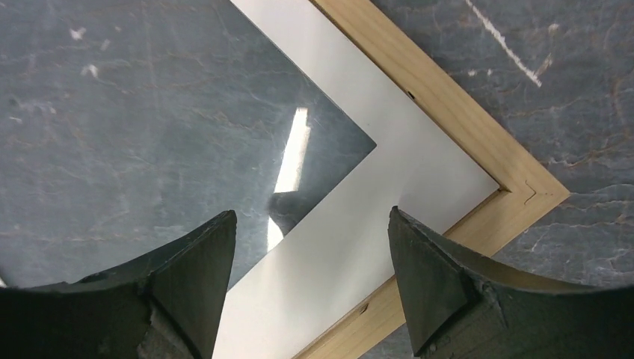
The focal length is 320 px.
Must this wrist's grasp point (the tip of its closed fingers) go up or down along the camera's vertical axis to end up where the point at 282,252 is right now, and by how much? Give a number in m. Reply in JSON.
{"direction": "down", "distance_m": 0.022}

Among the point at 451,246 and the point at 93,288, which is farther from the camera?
the point at 451,246

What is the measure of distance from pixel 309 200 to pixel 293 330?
7.2 cm

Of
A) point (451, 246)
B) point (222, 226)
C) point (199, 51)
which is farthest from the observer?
point (199, 51)

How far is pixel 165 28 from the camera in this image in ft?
0.595

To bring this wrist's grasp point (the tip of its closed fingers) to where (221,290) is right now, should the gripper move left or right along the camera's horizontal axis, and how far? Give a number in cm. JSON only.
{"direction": "left", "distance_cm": 3.4}

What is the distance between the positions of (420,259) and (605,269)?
97 mm

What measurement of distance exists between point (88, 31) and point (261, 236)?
164 millimetres

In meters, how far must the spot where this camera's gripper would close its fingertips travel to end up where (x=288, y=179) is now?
0.030

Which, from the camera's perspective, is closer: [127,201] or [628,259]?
[628,259]

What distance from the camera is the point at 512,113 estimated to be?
141 millimetres

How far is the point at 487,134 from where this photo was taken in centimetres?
13.1

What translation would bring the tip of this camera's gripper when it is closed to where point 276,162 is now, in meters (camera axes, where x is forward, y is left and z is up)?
(0.022, 0.019, 0.026)

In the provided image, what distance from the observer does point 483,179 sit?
0.143 metres

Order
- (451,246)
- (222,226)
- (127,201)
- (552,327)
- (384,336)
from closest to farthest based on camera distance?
(552,327), (451,246), (222,226), (384,336), (127,201)

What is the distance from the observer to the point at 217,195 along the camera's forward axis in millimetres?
182

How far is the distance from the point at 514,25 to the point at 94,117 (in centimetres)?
23.3

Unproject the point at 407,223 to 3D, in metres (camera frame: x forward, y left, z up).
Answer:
(0.122, -0.035, -0.016)

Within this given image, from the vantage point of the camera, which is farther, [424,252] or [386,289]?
[386,289]

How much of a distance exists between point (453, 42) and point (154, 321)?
0.154 meters

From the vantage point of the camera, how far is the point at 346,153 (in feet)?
0.529

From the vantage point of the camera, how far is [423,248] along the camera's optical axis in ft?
0.332

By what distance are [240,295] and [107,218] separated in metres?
0.102

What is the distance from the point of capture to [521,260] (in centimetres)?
14.5

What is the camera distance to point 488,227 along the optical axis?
13.5 centimetres

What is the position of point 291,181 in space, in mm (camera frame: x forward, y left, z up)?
(170, 12, 0)

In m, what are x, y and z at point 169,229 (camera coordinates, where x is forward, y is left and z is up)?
(0.193, 0.088, -0.030)
